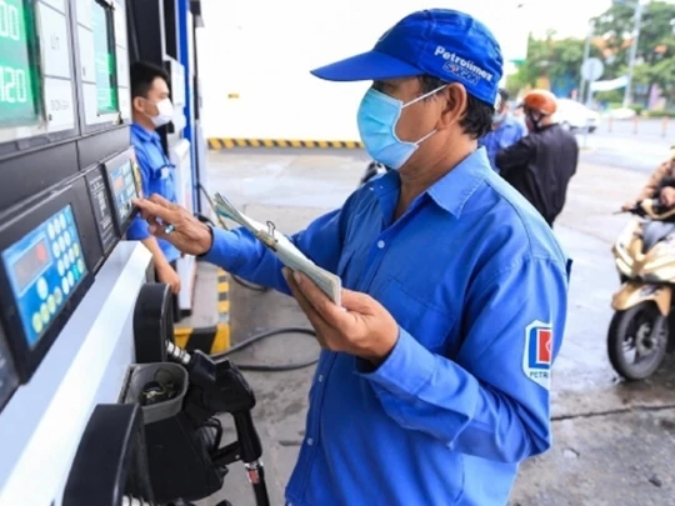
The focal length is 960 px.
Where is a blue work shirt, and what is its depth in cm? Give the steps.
Pixel: (441, 346)
Edge pixels: (404, 504), (471, 154)
Span in pixels = √((471 - 404)² + (504 - 154)²) = 356 px
Physical span ≈ 53.6 cm
Depth = focal length × physical span / span in pixels = 960 × 53.6 / 356 = 144.5 cm
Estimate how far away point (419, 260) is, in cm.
144.5
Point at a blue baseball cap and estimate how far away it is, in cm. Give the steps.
Pixel: (429, 54)
Edge pixels: (311, 71), (499, 51)
Span in pixels = √((499 - 311)² + (71 - 51)²) = 189 px
Physical span ≈ 29.0 cm
Depth = focal length × physical span / span in pixels = 960 × 29.0 / 189 = 147.3 cm
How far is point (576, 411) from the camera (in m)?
3.190
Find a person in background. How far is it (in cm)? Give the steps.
Pixel: (154, 161)
Edge pixels: (141, 61), (176, 316)
Span in pixels = √((176 - 141)² + (316 - 61)²) = 257 px
Physical span ≈ 78.4 cm
Depth = focal length × physical span / span in pixels = 960 × 78.4 / 257 = 292.9 cm
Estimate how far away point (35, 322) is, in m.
1.046
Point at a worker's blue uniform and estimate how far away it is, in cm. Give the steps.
Pixel: (153, 181)
Edge pixels: (148, 130), (169, 261)
Span in pixels = √((169 - 148)² + (261 - 130)²) = 133 px
Physical span ≈ 39.6 cm
Depth = focal length × physical span / span in pixels = 960 × 39.6 / 133 = 285.8 cm
